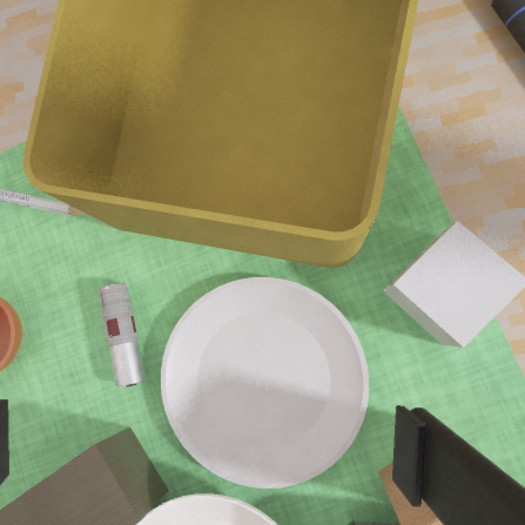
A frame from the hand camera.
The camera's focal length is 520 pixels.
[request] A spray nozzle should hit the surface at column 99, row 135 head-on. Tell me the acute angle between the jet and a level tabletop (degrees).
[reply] 0
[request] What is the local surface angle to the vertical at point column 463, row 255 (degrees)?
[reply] 90
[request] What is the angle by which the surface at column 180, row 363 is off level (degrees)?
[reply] 27
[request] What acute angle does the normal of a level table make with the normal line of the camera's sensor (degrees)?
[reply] 10
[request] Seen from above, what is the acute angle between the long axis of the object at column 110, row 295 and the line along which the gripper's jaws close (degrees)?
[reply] 76
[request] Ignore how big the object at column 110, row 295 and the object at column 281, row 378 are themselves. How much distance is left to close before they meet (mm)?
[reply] 12
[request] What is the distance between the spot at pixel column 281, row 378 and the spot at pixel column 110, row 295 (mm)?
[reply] 130
